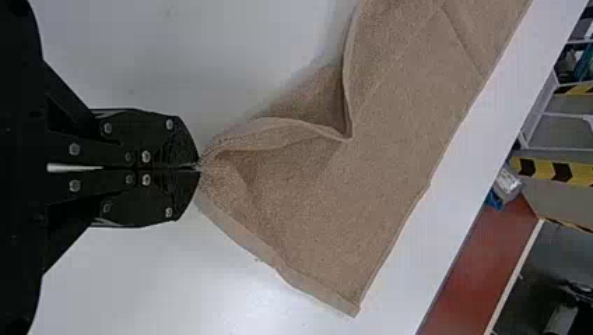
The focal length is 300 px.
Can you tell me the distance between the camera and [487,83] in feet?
1.509

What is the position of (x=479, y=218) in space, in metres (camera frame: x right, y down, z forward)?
(1.212, 0.357, 2.054)

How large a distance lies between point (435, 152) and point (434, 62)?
0.397ft

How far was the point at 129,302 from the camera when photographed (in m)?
0.253

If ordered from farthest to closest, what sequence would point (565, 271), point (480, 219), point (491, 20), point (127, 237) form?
point (565, 271) > point (480, 219) > point (491, 20) > point (127, 237)

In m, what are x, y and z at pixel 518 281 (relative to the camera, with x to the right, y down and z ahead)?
(1.876, 0.998, 2.599)

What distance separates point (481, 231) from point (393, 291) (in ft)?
6.683

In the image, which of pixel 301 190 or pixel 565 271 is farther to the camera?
pixel 565 271

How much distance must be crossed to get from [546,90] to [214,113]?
256.0cm

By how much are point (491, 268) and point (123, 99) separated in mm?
2715

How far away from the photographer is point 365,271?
0.388m

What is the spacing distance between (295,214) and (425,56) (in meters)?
0.259

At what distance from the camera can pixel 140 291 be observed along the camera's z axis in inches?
10.07

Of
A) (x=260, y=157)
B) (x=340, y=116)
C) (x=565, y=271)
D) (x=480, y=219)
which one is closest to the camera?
(x=260, y=157)

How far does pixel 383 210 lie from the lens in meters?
0.386

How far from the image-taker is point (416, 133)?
1.294 ft

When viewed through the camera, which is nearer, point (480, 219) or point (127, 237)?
point (127, 237)

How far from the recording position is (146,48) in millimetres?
230

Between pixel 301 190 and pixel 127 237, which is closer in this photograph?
pixel 127 237

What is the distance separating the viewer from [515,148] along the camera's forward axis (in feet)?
6.968

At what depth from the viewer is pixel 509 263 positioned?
241.7 cm

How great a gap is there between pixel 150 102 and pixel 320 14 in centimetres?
18.3

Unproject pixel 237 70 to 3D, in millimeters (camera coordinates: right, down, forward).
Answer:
(-57, -85, 268)
